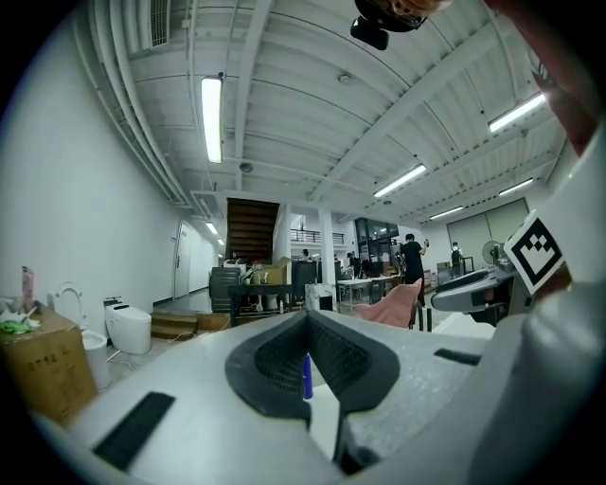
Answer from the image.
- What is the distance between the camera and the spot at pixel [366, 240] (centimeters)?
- 611.2 centimeters
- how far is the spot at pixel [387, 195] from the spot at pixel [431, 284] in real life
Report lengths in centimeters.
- 450.8 centimeters
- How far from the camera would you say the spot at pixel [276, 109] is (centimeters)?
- 137.9 centimeters
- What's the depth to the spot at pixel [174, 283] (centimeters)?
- 283.0 centimeters
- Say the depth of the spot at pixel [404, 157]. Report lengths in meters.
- 2.101 meters
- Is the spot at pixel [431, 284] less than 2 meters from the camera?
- no
